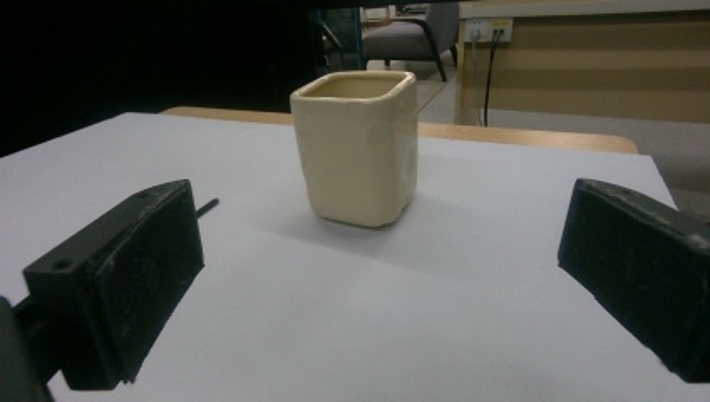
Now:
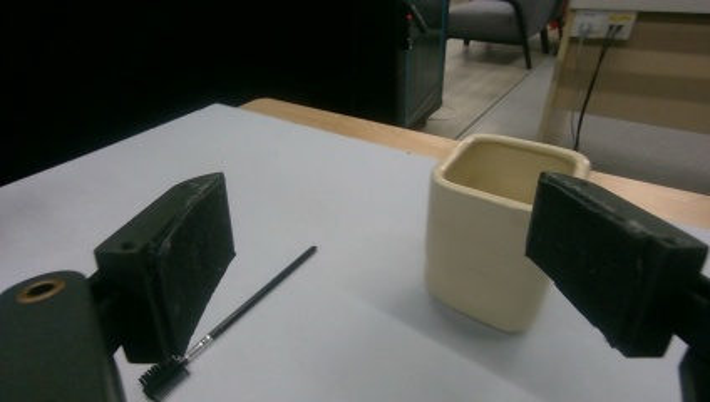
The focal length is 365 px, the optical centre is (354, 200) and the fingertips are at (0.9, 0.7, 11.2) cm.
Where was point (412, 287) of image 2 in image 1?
[303, 213]
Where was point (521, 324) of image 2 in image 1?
[390, 217]
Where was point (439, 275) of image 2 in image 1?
[317, 190]
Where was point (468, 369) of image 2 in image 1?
[344, 258]
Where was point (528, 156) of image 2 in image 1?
[375, 82]
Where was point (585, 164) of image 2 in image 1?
[408, 78]
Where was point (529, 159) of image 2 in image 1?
[377, 86]
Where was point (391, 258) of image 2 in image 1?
[286, 198]
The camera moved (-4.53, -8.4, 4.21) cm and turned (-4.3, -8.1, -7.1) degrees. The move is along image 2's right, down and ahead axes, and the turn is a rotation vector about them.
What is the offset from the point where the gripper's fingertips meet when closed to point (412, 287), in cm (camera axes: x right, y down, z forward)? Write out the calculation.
Match in image 1: (303, 213)
Lens distortion: small
Corrected for the turn = (303, 213) rotated by (4.3, 8.1, 7.1) degrees = (355, 182)
Disparity in y = 182 − 287 = -105 px
Pixels from centre = 182 − 200 = -18 px
Depth = (focal length × move down − pixels from centre × move ahead) ÷ disparity = (365 × (-8.4) − (-18) × 4.21) ÷ (-105) = (-3066 − (-75.78)) ÷ (-105) = -2990.22 ÷ (-105) = 28.5 cm
Right of the camera = (x − centre x) × depth ÷ focal length = (412 − 354) × 28.5 ÷ 365 = 4.5 cm
Down from the camera = (y − centre y) × depth ÷ focal length = (287 − 200) × 28.5 ÷ 365 = 6.8 cm
Offset = (right, down, depth) − fingertips = (4.5, 6.8, 28.5) − (0.9, 0.7, 11.2) = (3.6, 6.1, 17.3) cm
If I closed now, would that point be between the fingertips? no
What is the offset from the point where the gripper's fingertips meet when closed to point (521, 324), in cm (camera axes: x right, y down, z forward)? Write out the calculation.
Match in image 1: (390, 217)
Lens distortion: small
Corrected for the turn = (390, 217) rotated by (4.3, 8.1, 7.1) degrees = (442, 197)
Disparity in y = 197 − 324 = -127 px
Pixels from centre = 197 − 200 = -3 px
Depth = (focal length × move down − pixels from centre × move ahead) ÷ disparity = (365 × (-8.4) − (-3) × 4.21) ÷ (-127) = (-3066 − (-12.63)) ÷ (-127) = -3053.37 ÷ (-127) = 24.0 cm
Right of the camera = (x − centre x) × depth ÷ focal length = (521 − 354) × 24.0 ÷ 365 = 11.0 cm
Down from the camera = (y − centre y) × depth ÷ focal length = (324 − 200) × 24.0 ÷ 365 = 8.2 cm
Offset = (right, down, depth) − fingertips = (11.0, 8.2, 24.0) − (0.9, 0.7, 11.2) = (10.1, 7.5, 12.8) cm
If I closed now, would that point be between the fingertips? no
